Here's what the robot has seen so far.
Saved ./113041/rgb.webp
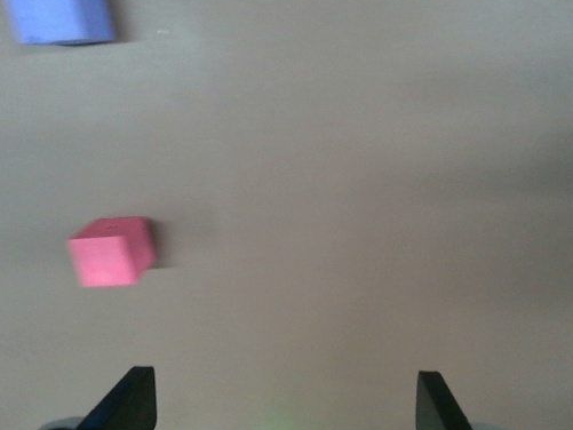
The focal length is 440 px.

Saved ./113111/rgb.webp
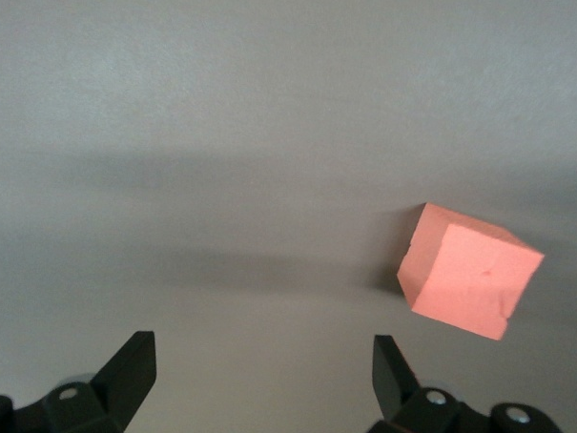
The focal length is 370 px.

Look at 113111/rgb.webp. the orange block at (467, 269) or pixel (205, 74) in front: orange block at (467, 269)
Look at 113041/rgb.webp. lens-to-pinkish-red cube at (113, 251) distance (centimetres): 48.8
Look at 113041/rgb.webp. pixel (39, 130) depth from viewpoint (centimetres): 51.1
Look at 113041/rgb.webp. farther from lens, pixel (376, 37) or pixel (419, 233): pixel (419, 233)
